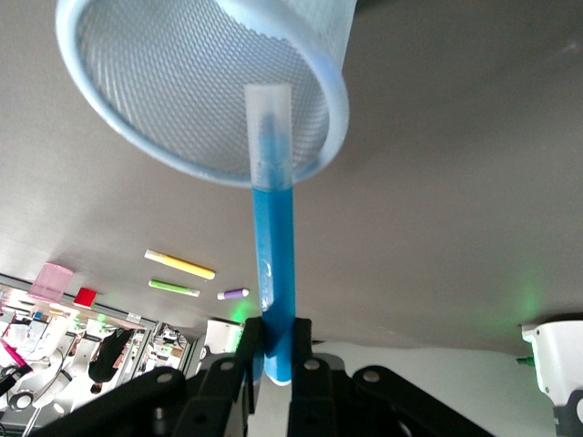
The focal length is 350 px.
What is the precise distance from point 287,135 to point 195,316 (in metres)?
1.307

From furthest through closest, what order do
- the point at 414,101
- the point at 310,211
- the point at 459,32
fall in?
the point at 310,211
the point at 414,101
the point at 459,32

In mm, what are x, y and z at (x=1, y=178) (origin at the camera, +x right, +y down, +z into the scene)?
(-408, -57, 486)

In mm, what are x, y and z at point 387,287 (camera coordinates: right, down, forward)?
(143, 103, 537)

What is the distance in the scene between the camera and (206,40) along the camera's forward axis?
0.161 meters

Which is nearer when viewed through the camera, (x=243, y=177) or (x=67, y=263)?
(x=243, y=177)

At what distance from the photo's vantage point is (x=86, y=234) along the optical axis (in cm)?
64.3

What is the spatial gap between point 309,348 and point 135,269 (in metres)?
0.792

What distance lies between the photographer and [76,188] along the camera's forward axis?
0.461 metres

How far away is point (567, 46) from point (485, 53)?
36 millimetres

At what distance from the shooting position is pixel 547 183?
257 mm

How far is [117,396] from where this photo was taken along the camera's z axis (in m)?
0.102

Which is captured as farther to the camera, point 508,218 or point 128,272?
point 128,272

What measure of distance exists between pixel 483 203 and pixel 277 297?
0.229m

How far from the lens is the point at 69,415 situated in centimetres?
9.2

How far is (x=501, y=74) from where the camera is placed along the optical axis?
189 mm

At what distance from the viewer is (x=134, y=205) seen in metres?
0.469

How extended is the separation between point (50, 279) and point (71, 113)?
942mm

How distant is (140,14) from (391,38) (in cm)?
12.3

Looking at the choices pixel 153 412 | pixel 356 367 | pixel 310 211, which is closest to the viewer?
pixel 153 412

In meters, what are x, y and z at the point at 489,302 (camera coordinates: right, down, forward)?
(0.280, 0.119, 0.501)

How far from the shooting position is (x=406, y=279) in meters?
0.492

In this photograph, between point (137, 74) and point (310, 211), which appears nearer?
point (137, 74)
